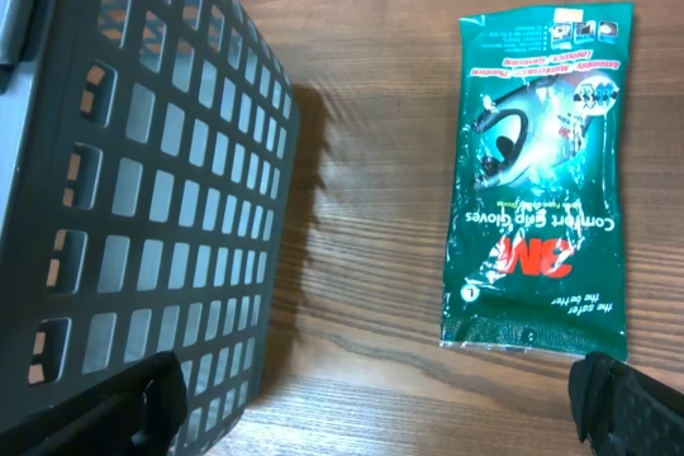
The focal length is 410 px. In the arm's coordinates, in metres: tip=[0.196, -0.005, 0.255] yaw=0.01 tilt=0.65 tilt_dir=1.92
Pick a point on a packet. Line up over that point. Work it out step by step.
Packet: pixel (536, 242)
Spot straight below the gripper: (458, 314)
Gap right in the picture: about 0.064 m
Gap up in the picture: about 0.058 m
Picture right, in the arm's axes = (cos(yaw), sin(yaw)) = (cos(0.01), sin(0.01)) = (1.000, 0.010)
Picture up, in the arm's axes = (-sin(yaw), cos(yaw)) = (-0.010, 1.000)
Move = gap right * picture right + gap up * picture up = 0.064 * (1.000, 0.010) + 0.058 * (-0.010, 1.000) = (0.063, 0.059) m
New position = tip + move = (0.196, -0.005) + (0.063, 0.059) = (0.259, 0.054) m
Length of the move = sqrt(0.063^2 + 0.059^2) = 0.086 m
Lined up to begin with (within 0.02 m)? 0.086 >= 0.02, so no
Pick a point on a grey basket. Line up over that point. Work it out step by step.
Grey basket: pixel (136, 169)
Spot straight below the gripper: (458, 314)
Gap right in the picture: about -0.136 m
Gap up in the picture: about 0.076 m
Picture right, in the arm's axes = (cos(yaw), sin(yaw)) = (cos(0.01), sin(0.01)) = (1.000, 0.010)
Picture up, in the arm's axes = (-sin(yaw), cos(yaw)) = (-0.010, 1.000)
Move = gap right * picture right + gap up * picture up = -0.136 * (1.000, 0.010) + 0.076 * (-0.010, 1.000) = (-0.137, 0.075) m
New position = tip + move = (0.196, -0.005) + (-0.137, 0.075) = (0.059, 0.070) m
Length of the move = sqrt((-0.137)^2 + 0.075^2) = 0.156 m
Lined up to begin with (within 0.02 m)? 0.156 >= 0.02, so no
